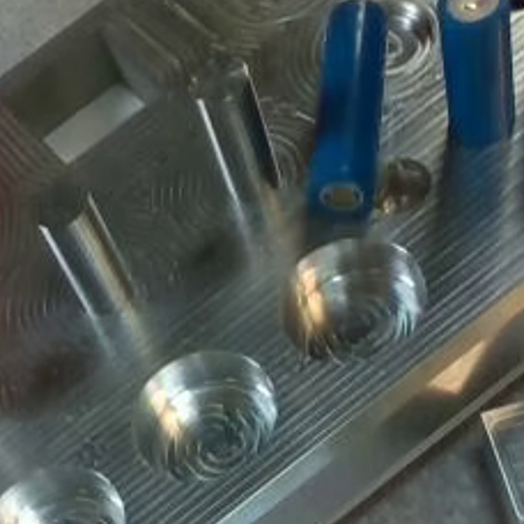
What's your best estimate of how long the long blue cylinder located at [352, 79] is? Round it.
It comes to about 7 cm.
Give the depth of the long blue cylinder located at [352, 79] relative to the camera. Round it.
Depth: 40 cm.
